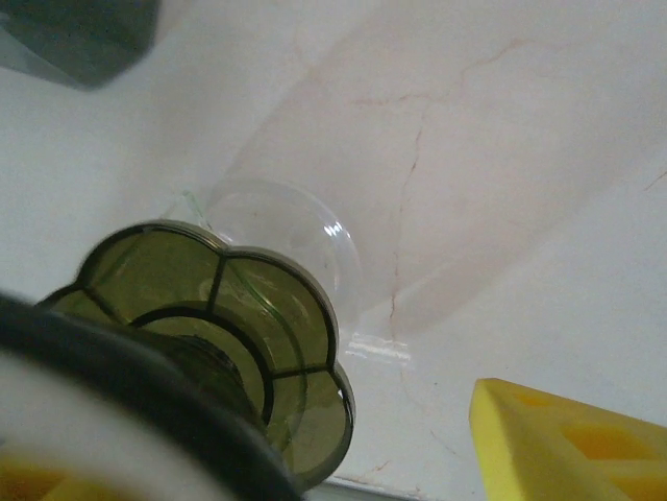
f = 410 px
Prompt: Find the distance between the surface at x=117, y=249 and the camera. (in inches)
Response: 4.3 in.

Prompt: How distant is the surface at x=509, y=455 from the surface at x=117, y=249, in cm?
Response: 10.4 cm.

